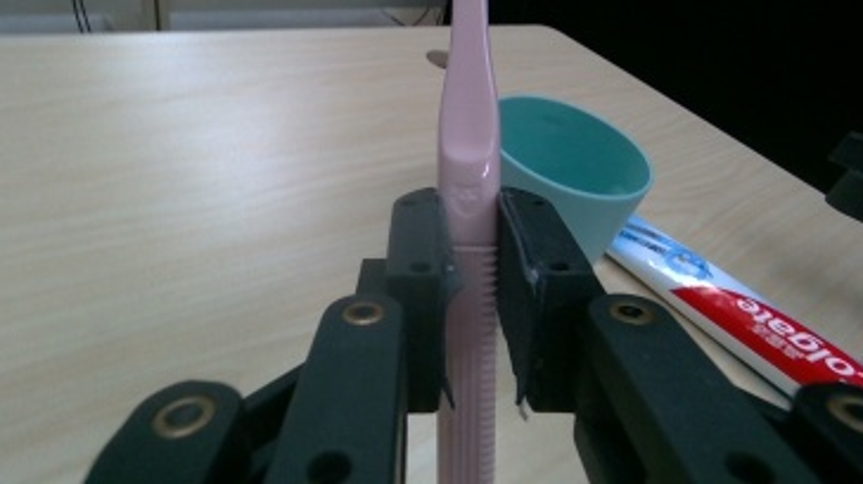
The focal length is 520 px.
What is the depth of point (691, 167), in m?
0.487
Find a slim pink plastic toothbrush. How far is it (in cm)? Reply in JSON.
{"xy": [470, 117], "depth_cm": 9.8}
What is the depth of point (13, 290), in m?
0.229
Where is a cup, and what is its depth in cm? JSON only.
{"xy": [572, 157], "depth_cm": 28.7}
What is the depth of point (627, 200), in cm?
21.7
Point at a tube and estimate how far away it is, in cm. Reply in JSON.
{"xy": [795, 359], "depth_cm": 27.3}
